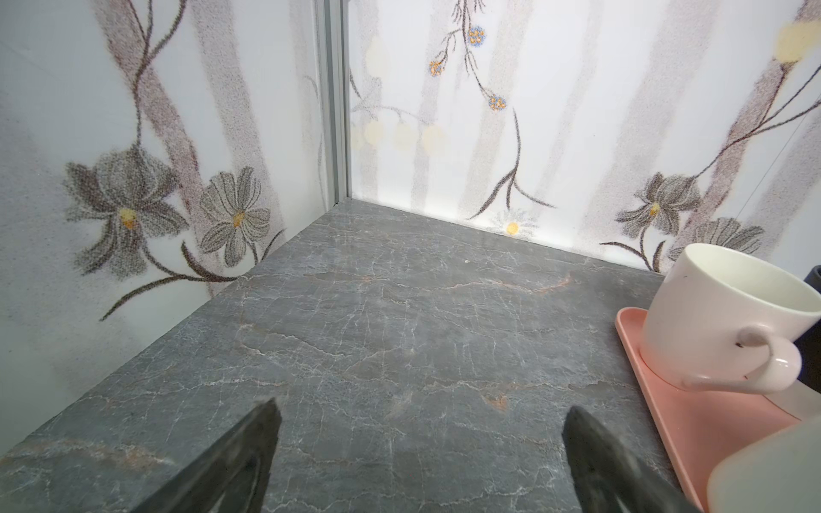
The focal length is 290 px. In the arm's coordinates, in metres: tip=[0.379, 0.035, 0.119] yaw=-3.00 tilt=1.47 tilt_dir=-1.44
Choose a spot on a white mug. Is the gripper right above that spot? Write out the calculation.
White mug: at (731, 308)
Going straight down, the gripper lands: below the image
Offset right in the image ≈ 0.220 m
Offset up in the image ≈ 0.094 m
Image right, in the arm's axes = (cos(yaw), sin(yaw)) = (cos(-3.00), sin(-3.00)) = (-0.990, -0.141)
Image up, in the arm's axes = (-sin(yaw), cos(yaw)) = (0.141, -0.990)
Move = offset right · image right + offset up · image up = 0.220 · (-0.990, -0.141) + 0.094 · (0.141, -0.990) = (-0.205, -0.124) m
Goal = tip + move = (0.379, 0.035) + (-0.205, -0.124) = (0.174, -0.089) m
Length of the move = √((-0.205)² + (-0.124)²) = 0.240 m
Lined up (within 0.02 m)? 0.240 ≥ 0.02, so no
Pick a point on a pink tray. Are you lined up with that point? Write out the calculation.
Pink tray: at (708, 424)
Going straight down, the gripper lands: below the image
Offset right in the image ≈ 0.242 m
Offset up in the image ≈ 0.069 m
Image right, in the arm's axes = (cos(yaw), sin(yaw)) = (cos(-3.00), sin(-3.00)) = (-0.990, -0.141)
Image up, in the arm's axes = (-sin(yaw), cos(yaw)) = (0.141, -0.990)
Move = offset right · image right + offset up · image up = 0.242 · (-0.990, -0.141) + 0.069 · (0.141, -0.990) = (-0.230, -0.102) m
Goal = tip + move = (0.379, 0.035) + (-0.230, -0.102) = (0.149, -0.067) m
Length of the move = √((-0.230)² + (-0.102)²) = 0.252 m
Lined up (within 0.02 m)? 0.252 ≥ 0.02, so no
